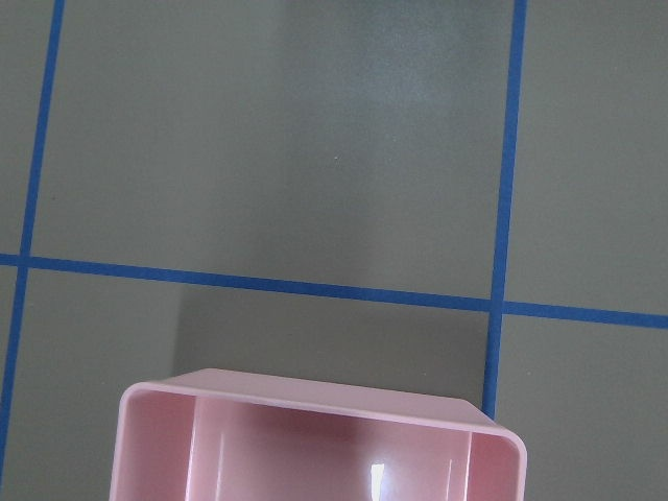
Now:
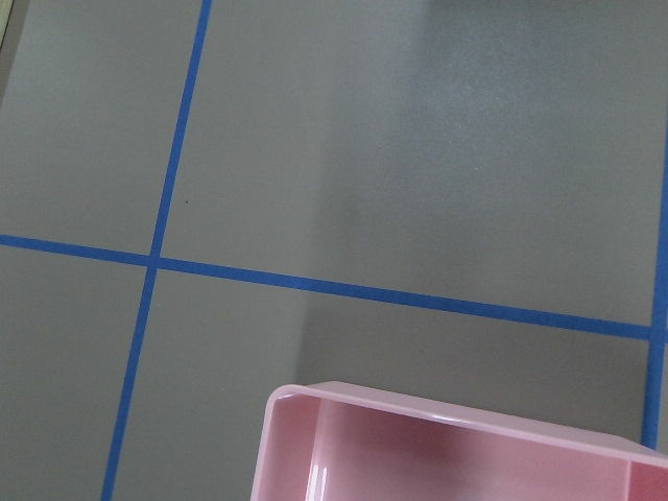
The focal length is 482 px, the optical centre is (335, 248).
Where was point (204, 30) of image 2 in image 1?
[60, 17]
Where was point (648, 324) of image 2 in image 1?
[488, 297]
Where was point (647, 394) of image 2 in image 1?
[487, 360]
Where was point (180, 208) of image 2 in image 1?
[47, 205]
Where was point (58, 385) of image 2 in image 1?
out of view
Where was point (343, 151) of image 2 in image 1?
[209, 143]
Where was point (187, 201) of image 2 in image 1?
[54, 198]
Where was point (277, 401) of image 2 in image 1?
[129, 399]
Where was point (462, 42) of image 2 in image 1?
[319, 31]
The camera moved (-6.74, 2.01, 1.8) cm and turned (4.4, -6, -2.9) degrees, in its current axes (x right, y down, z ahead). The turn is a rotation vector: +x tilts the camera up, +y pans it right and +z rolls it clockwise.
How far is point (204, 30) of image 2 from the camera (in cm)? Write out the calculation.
Same point in image 1: (60, 17)
Lens distortion: small
With the camera's turn undone = (60, 17) rotated by (-4.4, 6, 2.9) degrees = (141, 60)
Parallax in x = 141 - 204 = -63 px
Pixels from centre = 141 - 335 = -194 px
Depth = (focal length * move right - pixels from centre * move ahead) / parallax = (482 * (-6.74) - (-194) * 1.8) / (-63) = (-3248.68 - (-349.2)) / (-63) = -2899.48 / (-63) = 46.0 cm
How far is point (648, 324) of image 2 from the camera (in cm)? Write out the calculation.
Same point in image 1: (488, 297)
Lens distortion: small
With the camera's turn undone = (488, 297) rotated by (-4.4, 6, 2.9) degrees = (544, 347)
Parallax in x = 544 - 648 = -104 px
Pixels from centre = 544 - 335 = 209 px
Depth = (focal length * move right - pixels from centre * move ahead) / parallax = (482 * (-6.74) - 209 * 1.8) / (-104) = (-3248.68 - 376.2) / (-104) = -3624.88 / (-104) = 34.9 cm
